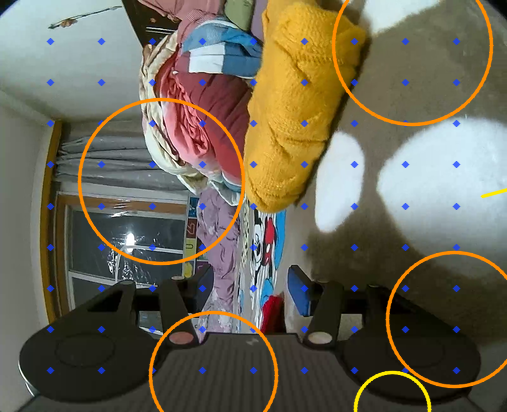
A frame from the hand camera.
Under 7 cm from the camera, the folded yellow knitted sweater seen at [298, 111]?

nope

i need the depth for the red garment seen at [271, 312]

Roughly 21.3 cm.

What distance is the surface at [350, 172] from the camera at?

Somewhere near 12.1 cm.

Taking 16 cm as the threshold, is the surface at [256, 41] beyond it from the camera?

yep

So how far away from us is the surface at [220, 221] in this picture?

Its depth is about 146.0 cm.

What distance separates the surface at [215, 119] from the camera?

Around 44.9 cm.

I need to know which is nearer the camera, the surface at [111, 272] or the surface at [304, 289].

It looks like the surface at [304, 289] is nearer.

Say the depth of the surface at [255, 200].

The surface at [255, 200] sits about 20.2 cm away.

